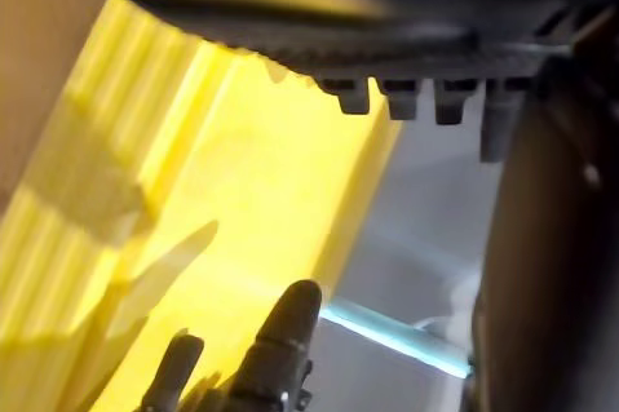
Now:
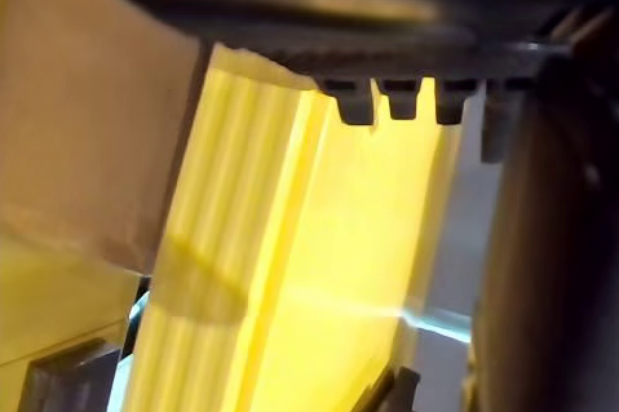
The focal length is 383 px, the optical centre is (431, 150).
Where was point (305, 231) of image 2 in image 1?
[168, 214]
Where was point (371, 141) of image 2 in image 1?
[270, 131]
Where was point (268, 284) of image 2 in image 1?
[114, 264]
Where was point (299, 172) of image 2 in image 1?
[166, 152]
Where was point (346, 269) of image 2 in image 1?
[224, 257]
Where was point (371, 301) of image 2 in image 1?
[254, 292]
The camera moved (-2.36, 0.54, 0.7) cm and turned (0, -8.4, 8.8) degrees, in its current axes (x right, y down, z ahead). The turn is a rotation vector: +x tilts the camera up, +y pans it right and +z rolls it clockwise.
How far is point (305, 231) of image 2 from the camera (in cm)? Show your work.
Match in image 1: (168, 214)
Lens distortion: small
Corrected for the turn = (168, 214) rotated by (0, 8.4, -8.8) degrees = (255, 241)
Disparity in x = 255 − 305 = -50 px
Pixels from centre = 255 − 431 = -176 px
Depth = (focal length × move right − pixels from centre × move ahead) ÷ disparity = (383 × (-2.36) − (-176) × 0.7) ÷ (-50) = (-903.88 − (-123.2)) ÷ (-50) = -780.68 ÷ (-50) = 15.6 cm
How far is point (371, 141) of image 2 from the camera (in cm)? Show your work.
Match in image 1: (270, 131)
Lens distortion: small
Corrected for the turn = (270, 131) rotated by (0, 8.4, -8.8) degrees = (332, 151)
Disparity in x = 332 − 371 = -39 px
Pixels from centre = 332 − 431 = -99 px
Depth = (focal length × move right − pixels from centre × move ahead) ÷ disparity = (383 × (-2.36) − (-99) × 0.7) ÷ (-39) = (-903.88 − (-69.3)) ÷ (-39) = -834.58 ÷ (-39) = 21.4 cm
